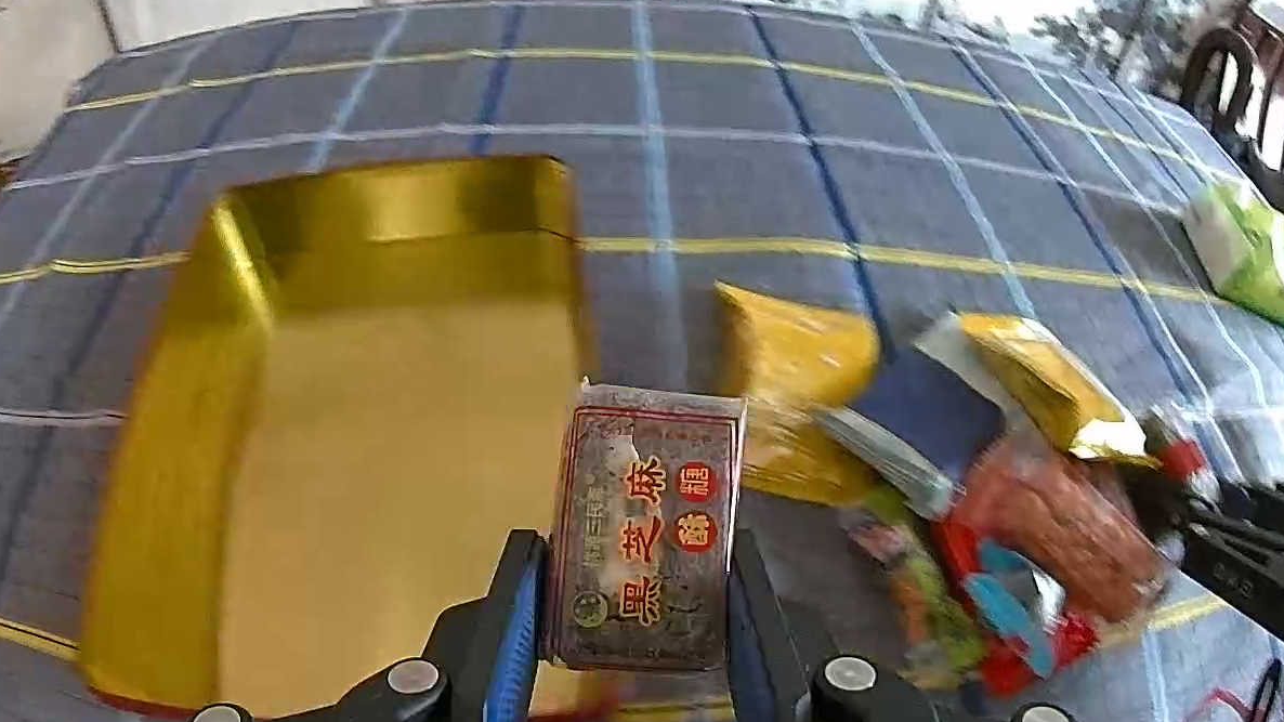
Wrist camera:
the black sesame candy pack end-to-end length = 4.8 cm
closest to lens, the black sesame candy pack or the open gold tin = the black sesame candy pack
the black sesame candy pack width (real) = 3.0 cm
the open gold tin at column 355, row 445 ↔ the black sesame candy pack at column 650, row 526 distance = 18.2 cm
